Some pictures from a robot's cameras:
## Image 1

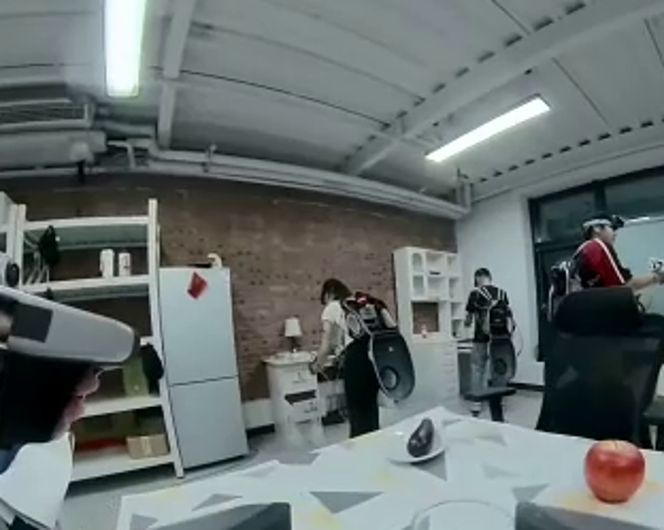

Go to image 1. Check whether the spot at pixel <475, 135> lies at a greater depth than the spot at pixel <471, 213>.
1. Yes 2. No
2
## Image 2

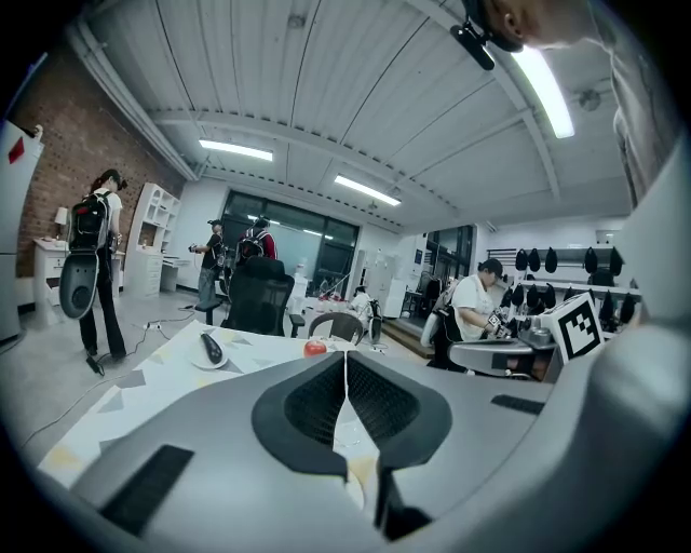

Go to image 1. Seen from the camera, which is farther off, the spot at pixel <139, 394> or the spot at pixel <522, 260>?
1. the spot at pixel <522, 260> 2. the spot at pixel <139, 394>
1
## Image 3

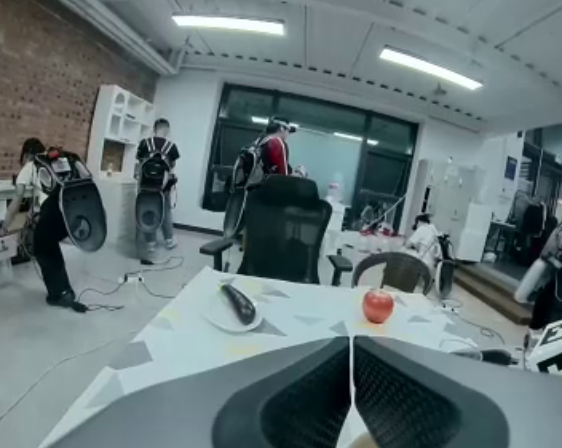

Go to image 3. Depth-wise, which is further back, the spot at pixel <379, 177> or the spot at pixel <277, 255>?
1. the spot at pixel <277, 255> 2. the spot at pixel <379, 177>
2
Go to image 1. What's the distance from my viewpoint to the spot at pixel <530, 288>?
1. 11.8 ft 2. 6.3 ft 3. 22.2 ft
1
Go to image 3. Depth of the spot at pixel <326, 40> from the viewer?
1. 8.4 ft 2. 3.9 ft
1
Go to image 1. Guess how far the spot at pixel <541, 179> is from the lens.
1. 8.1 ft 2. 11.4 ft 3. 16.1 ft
2
